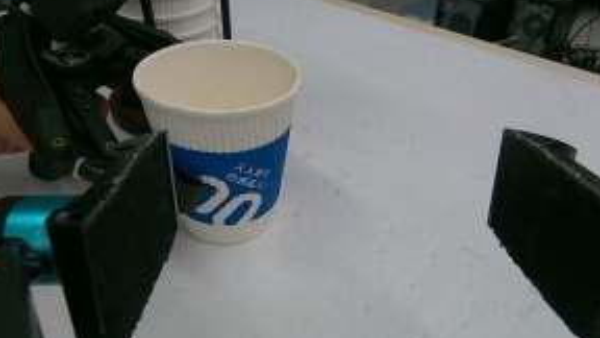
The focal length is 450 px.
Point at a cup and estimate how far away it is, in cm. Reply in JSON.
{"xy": [221, 142], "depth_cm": 20.4}
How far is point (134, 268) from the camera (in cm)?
8.6
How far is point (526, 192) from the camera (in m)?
0.099
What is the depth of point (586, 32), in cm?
186.6
